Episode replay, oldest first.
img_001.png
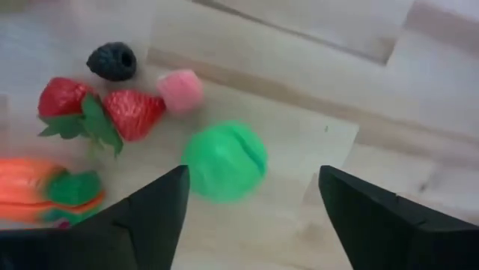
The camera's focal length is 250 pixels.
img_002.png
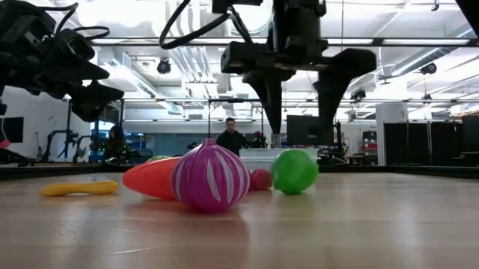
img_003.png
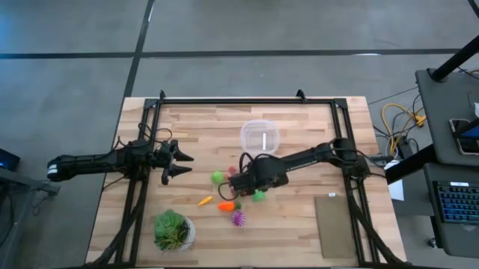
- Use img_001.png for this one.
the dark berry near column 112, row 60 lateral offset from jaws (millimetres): left by 84
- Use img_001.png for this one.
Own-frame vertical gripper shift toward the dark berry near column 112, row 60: up
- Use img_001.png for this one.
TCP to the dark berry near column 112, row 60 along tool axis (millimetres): 51
